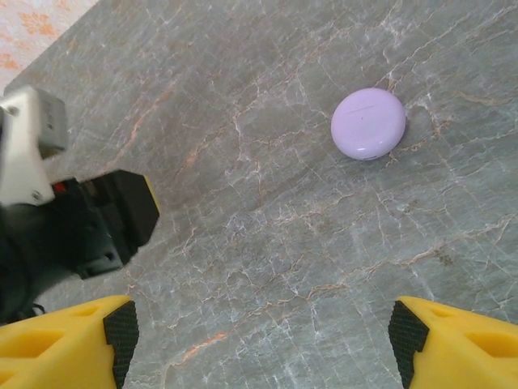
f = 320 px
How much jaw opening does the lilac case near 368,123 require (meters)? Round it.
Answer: Around 0.05 meters, I'd say.
